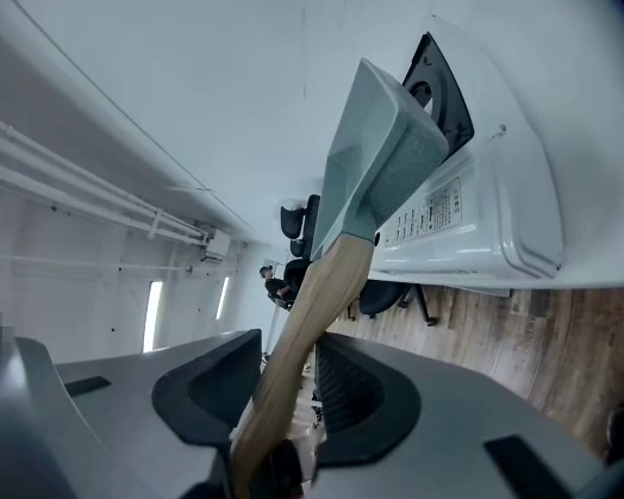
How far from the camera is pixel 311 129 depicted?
76.1 cm

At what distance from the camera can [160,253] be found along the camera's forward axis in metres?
2.737

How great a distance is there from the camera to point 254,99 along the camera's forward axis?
602 mm

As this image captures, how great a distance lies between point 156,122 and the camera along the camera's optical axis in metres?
0.709

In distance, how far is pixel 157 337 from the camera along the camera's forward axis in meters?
2.794

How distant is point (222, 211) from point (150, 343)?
92.83 inches

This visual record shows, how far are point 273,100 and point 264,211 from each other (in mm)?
1725

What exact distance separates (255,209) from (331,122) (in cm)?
172.9

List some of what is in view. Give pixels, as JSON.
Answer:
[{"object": "stove", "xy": [476, 214]}, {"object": "handle", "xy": [298, 334]}, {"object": "pan", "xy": [382, 155]}]

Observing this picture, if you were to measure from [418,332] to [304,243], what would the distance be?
1.414 meters

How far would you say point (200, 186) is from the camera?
1723mm

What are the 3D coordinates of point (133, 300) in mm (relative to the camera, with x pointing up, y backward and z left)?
(-946, -2200, 3075)

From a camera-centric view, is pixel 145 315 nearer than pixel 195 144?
No

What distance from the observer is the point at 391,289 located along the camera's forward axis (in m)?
0.993

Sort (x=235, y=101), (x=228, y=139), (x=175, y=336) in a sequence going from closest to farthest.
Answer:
(x=235, y=101) < (x=228, y=139) < (x=175, y=336)

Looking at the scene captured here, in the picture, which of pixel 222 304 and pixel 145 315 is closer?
pixel 145 315

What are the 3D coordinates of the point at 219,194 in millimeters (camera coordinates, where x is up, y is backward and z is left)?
(658, -1909, 1091)

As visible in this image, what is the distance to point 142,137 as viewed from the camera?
852 mm
